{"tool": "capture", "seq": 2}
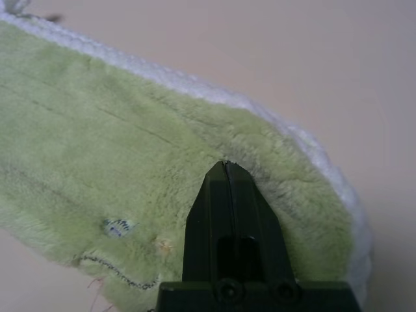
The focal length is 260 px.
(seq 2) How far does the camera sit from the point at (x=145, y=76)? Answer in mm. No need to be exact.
approx. 160 millimeters
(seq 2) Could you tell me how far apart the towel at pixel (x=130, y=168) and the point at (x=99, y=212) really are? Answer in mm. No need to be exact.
approx. 27 millimeters
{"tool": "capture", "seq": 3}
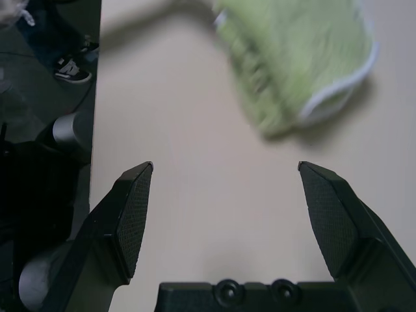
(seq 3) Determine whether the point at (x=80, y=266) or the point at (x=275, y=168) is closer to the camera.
the point at (x=80, y=266)
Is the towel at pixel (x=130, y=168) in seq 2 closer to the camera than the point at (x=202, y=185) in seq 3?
yep
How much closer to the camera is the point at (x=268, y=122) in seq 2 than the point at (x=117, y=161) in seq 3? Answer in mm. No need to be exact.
127 millimeters
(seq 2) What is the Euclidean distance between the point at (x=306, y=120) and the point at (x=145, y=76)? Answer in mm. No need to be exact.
approx. 112 millimeters
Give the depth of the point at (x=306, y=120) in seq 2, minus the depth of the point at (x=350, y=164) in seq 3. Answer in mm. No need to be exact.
-37 millimeters
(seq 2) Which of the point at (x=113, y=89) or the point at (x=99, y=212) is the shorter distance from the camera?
the point at (x=99, y=212)
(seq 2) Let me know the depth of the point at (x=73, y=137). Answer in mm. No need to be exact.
approx. 146 millimeters
